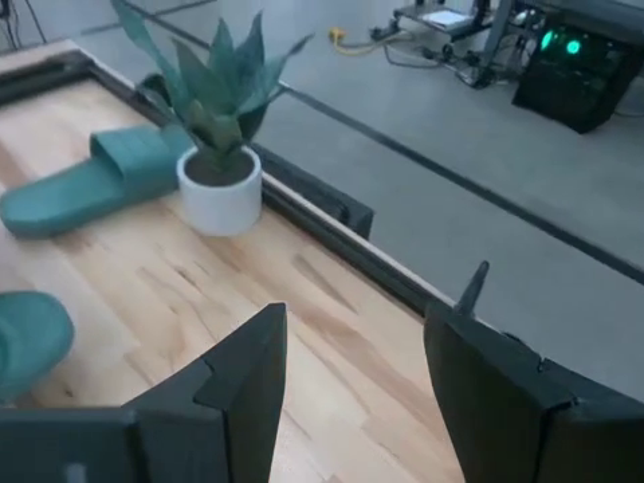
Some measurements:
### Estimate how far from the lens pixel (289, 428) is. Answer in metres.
roughly 0.378 m

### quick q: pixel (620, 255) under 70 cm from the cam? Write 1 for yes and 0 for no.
0

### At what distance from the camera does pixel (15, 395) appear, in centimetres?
roughly 33.0 cm

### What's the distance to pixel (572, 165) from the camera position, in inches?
roughly 85.8 in

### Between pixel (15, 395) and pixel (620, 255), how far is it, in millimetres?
roughly 2036 mm

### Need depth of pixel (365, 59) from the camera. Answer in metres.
roughly 2.858 m

